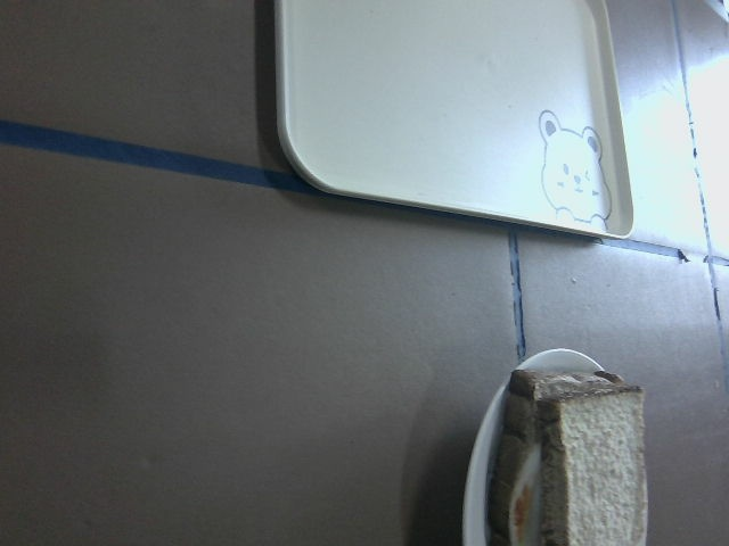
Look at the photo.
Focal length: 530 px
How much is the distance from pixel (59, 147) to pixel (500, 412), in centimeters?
Roughly 26.3 cm.
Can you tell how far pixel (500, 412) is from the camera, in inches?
12.2 in.
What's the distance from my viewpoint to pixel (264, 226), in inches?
Depth: 10.8 in.
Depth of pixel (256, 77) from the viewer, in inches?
Somewhere near 11.2 in.
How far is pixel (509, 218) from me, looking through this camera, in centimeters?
I'd say 37.8 cm.
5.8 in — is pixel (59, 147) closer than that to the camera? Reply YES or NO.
NO
